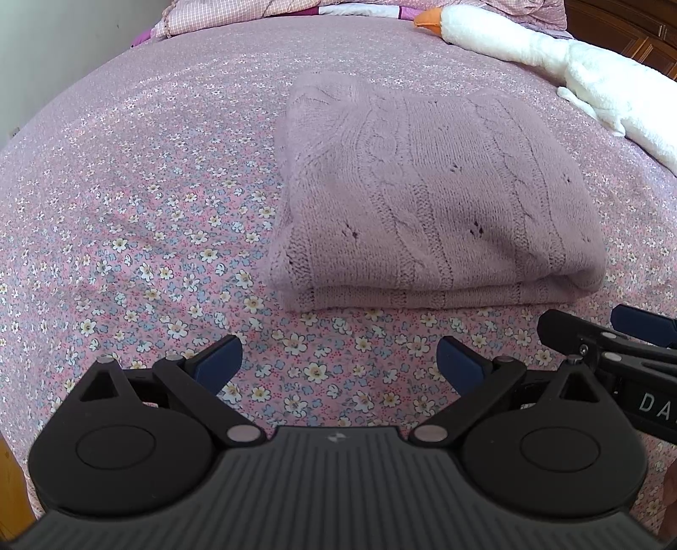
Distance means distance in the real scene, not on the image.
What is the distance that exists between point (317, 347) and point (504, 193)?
13.5cm

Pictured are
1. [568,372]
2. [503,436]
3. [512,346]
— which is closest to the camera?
[503,436]

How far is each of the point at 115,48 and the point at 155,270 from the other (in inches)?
100.76

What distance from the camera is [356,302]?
0.169 m

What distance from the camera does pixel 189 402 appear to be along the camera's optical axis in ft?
0.220

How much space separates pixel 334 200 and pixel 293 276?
41 millimetres

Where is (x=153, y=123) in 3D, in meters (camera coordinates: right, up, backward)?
(-0.218, 0.168, -0.295)

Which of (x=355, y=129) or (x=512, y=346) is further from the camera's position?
(x=355, y=129)

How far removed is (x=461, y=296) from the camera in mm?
171

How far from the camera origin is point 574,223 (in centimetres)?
15.0

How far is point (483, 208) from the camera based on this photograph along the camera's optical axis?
0.153 m

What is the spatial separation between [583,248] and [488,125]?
106 mm

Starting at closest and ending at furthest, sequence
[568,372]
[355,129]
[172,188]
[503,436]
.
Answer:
[503,436] → [568,372] → [355,129] → [172,188]

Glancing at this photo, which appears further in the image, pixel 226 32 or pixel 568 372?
pixel 226 32

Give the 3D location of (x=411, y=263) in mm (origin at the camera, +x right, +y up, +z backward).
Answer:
(35, 2, -151)

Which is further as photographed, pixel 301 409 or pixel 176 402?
pixel 301 409

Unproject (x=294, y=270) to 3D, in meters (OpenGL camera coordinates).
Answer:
(-0.020, -0.002, -0.139)

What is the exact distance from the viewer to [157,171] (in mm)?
236

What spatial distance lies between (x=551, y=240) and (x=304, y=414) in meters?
0.160

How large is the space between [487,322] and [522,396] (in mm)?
103

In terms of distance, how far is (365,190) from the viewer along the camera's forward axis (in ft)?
0.521

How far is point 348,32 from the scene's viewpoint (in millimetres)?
579

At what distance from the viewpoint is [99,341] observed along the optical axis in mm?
139
